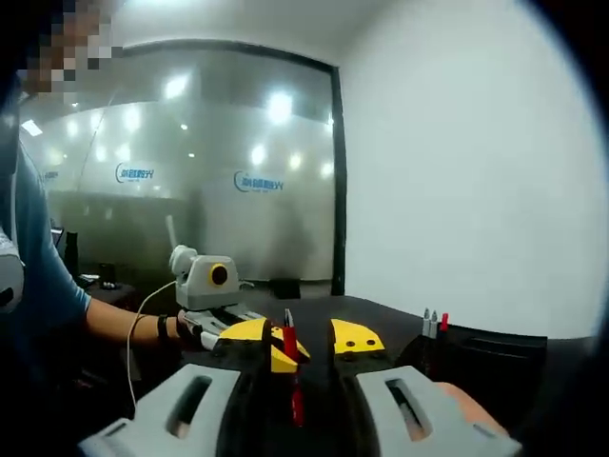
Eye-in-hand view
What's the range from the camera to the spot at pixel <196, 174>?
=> Roughly 32.0 inches
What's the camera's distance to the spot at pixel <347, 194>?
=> Roughly 40.5 inches
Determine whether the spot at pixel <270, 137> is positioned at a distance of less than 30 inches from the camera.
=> No
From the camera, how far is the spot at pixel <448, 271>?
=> Roughly 18.9 inches
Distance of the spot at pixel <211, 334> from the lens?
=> Roughly 6.3 inches
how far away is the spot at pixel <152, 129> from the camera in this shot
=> Roughly 28.4 inches
